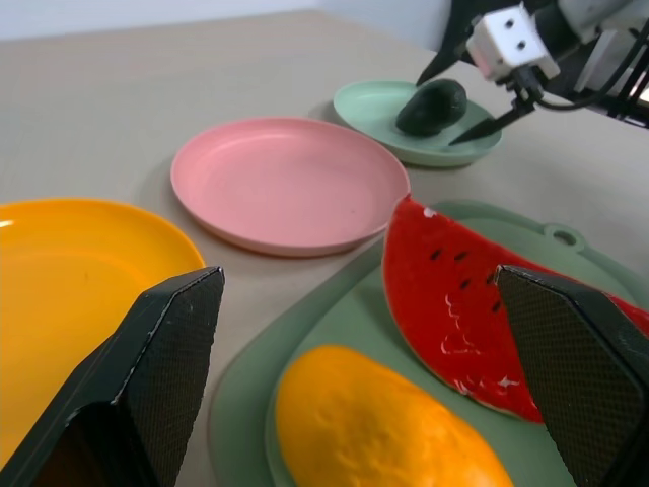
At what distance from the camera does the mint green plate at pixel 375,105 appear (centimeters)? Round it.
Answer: Estimated at 49 cm.
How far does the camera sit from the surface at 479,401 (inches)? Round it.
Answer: It's 8 in away.
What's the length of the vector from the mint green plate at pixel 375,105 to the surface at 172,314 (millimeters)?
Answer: Around 463 mm, point to point.
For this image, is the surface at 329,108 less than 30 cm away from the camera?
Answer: No.
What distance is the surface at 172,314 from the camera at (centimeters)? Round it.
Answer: The surface at 172,314 sits about 7 cm away.
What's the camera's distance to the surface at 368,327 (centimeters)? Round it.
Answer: Looks like 23 cm.
